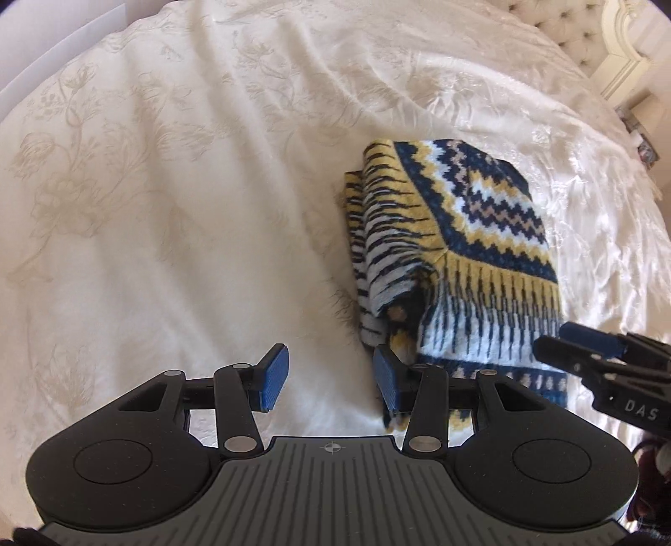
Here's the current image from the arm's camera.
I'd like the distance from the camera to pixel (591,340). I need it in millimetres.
Roughly 149 mm
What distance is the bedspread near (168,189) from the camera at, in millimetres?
Roughly 213 mm
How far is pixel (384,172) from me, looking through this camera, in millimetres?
Roughly 239 mm
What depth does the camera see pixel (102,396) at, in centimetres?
Roughly 15.5 cm
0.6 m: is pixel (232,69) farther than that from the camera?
No
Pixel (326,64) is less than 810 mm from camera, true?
Yes
